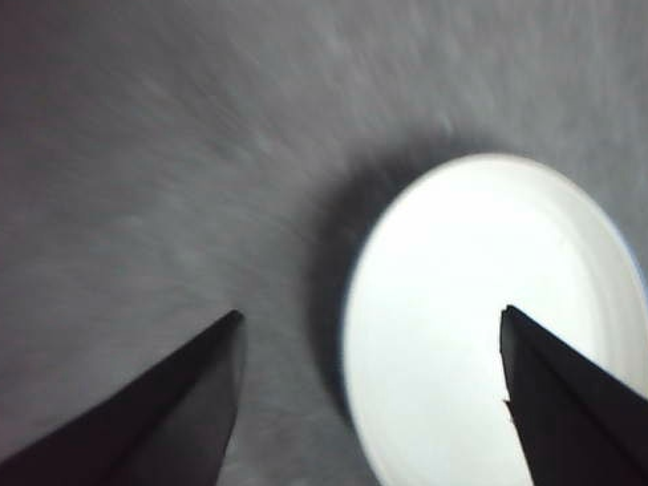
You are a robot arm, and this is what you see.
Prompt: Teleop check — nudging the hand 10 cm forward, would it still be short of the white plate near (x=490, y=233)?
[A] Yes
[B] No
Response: [A]

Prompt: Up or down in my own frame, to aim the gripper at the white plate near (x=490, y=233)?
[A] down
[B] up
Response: [A]

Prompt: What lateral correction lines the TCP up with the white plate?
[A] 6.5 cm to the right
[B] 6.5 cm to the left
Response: [A]

